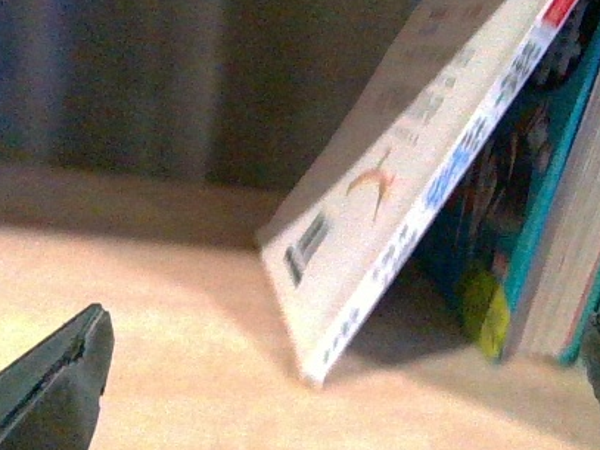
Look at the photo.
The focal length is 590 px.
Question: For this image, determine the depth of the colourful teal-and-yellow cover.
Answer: approx. 27.5 centimetres

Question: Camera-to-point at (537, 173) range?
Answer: approx. 23.7 centimetres

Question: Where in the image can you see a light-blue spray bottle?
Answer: not in this picture

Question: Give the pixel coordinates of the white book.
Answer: (412, 170)

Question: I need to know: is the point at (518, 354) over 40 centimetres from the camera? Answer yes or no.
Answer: no

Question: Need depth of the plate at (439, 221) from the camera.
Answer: not visible

